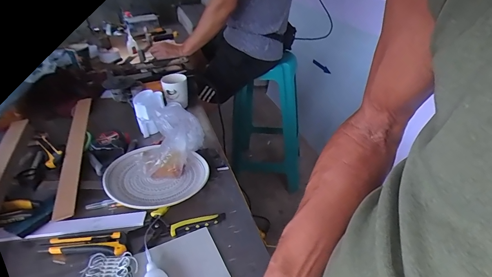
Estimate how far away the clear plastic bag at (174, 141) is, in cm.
70.4
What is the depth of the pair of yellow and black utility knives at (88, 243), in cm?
54.4
